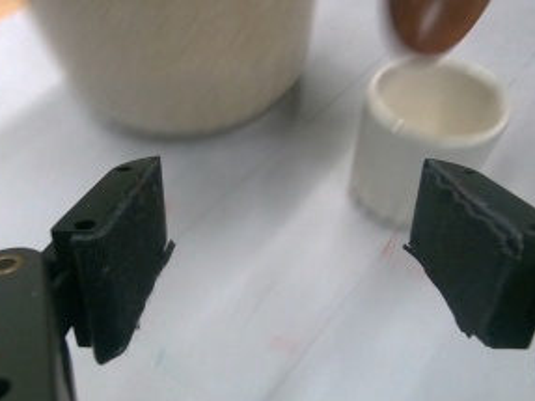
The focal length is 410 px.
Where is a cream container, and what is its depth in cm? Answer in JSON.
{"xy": [176, 56], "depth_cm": 20.0}
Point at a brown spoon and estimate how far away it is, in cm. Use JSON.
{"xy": [437, 21], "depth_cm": 18.2}
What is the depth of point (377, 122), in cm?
18.2
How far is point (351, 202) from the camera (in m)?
0.237
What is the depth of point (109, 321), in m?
0.082
